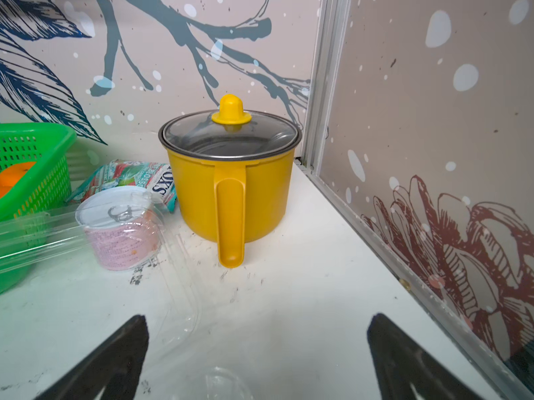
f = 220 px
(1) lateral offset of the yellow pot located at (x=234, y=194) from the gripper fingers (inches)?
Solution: Around 0.9 in to the left.
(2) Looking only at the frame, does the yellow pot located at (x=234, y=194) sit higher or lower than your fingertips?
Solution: The yellow pot located at (x=234, y=194) is higher in the frame.
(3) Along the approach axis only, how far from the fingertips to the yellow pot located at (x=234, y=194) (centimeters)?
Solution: It's 11.9 cm.
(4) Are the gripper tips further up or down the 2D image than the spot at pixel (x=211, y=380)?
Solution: In the 2D image, the gripper tips appear further up.
